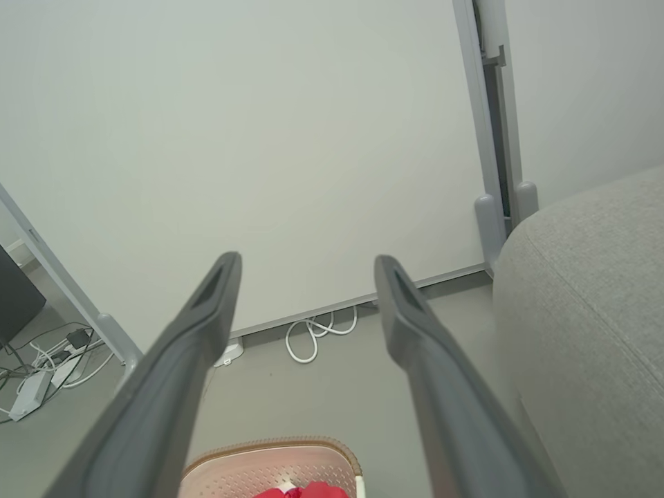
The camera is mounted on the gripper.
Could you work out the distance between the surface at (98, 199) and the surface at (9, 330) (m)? About 1.580 m.
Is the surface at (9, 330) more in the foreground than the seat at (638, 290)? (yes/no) No.
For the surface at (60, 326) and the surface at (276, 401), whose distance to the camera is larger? The surface at (60, 326).
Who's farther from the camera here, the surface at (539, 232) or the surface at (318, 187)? The surface at (318, 187).
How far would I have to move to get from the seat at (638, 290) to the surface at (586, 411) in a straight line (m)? About 0.103 m.
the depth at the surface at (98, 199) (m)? About 0.687 m.
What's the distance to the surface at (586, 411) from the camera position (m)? About 0.270 m.
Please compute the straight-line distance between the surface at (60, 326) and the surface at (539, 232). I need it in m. About 1.948 m.
